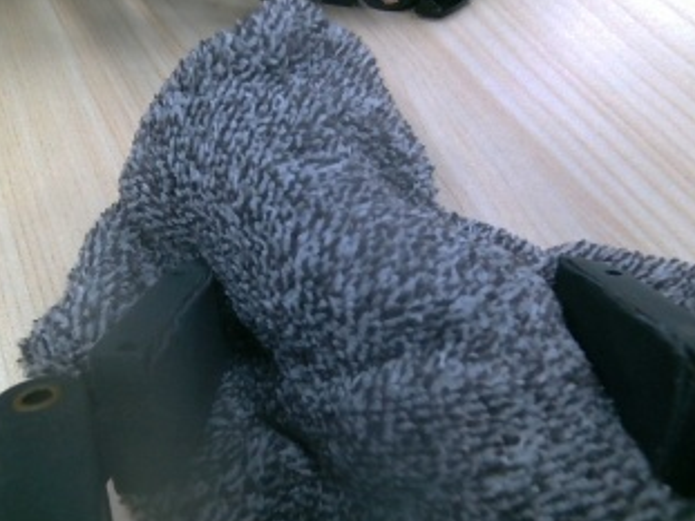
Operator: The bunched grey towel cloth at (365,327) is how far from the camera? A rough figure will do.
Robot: That's 76 millimetres.
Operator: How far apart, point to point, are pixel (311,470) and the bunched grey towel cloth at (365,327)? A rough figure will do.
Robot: 27 millimetres
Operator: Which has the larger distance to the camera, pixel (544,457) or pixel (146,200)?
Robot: It's pixel (146,200).
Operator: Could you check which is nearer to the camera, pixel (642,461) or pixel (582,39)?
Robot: Pixel (642,461), by the look of it.
